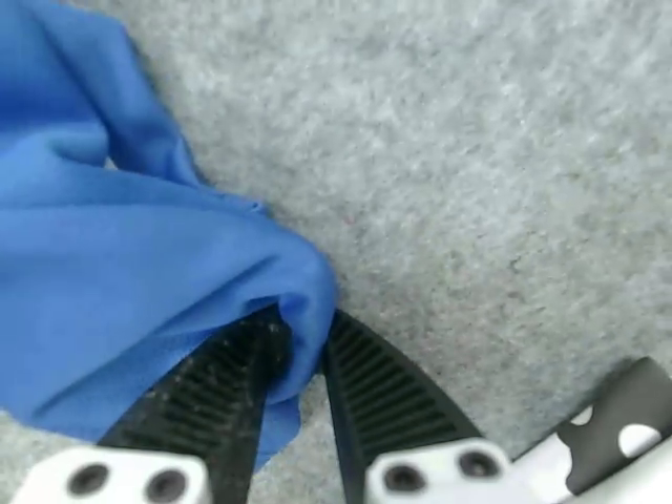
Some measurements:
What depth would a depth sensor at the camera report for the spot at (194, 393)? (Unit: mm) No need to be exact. around 92 mm
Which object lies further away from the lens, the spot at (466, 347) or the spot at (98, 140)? the spot at (466, 347)
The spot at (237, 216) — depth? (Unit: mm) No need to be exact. around 101 mm
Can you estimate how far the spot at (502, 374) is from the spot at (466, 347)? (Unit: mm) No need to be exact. around 14 mm
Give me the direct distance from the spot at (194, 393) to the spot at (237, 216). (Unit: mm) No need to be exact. around 36 mm
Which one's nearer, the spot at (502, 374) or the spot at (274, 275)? the spot at (274, 275)
